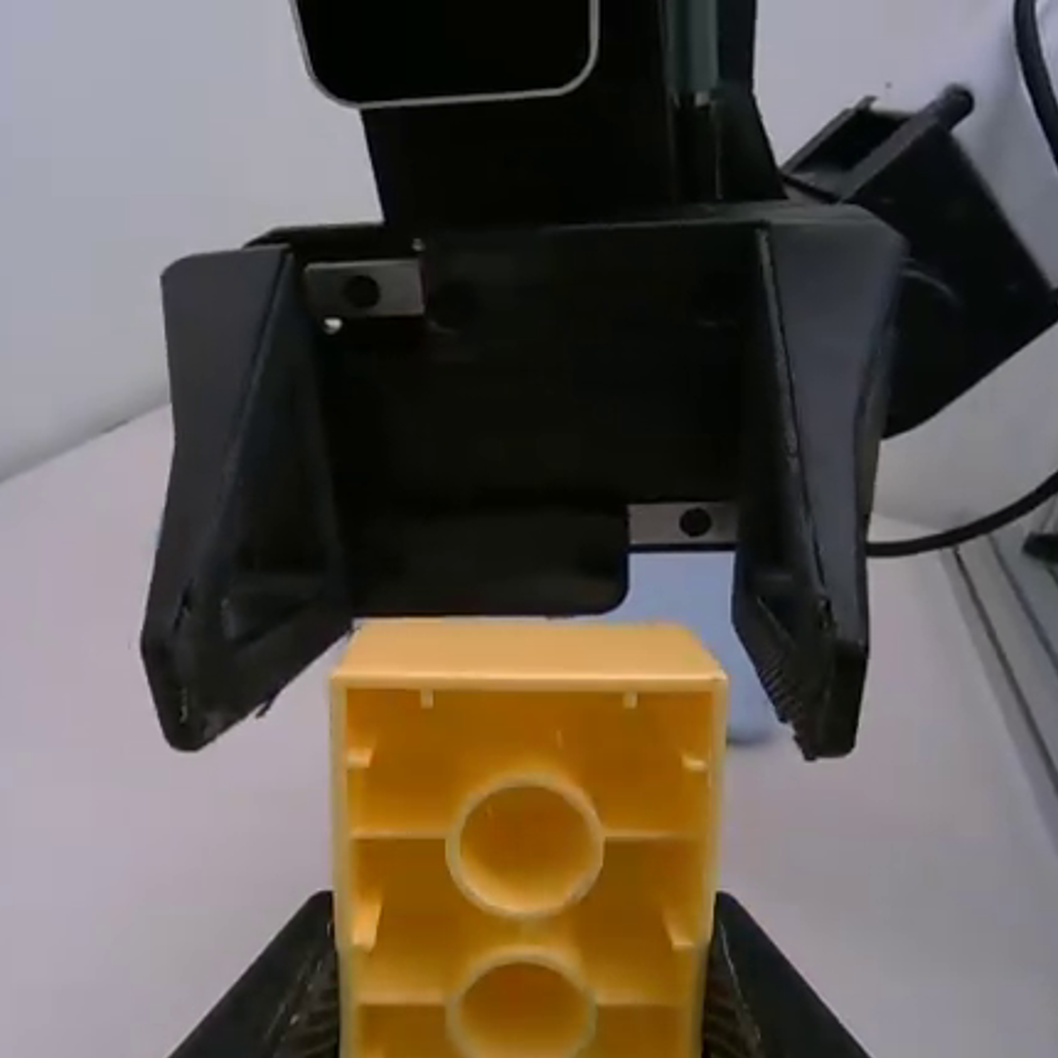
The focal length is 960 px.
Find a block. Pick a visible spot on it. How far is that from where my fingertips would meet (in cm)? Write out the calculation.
Where the fingertips would meet: at (510, 948), depth ≈ 9.5 cm
Block: at (525, 768), depth ≈ 7.8 cm
Ahead = object depth - fingertip depth = 7.8 - 9.5 = -1.7 cm
Right of the fingertips ≈ 0.1 cm
Down from the fingertips ≈ -2.1 cm
Distance = √(ahead² + right² + down²) = √((-1.7)² + 0.1² + (-2.1)²) = 2.7 cm
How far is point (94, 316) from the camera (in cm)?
70.6
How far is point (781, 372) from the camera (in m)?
0.118
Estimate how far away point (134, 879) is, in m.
0.374
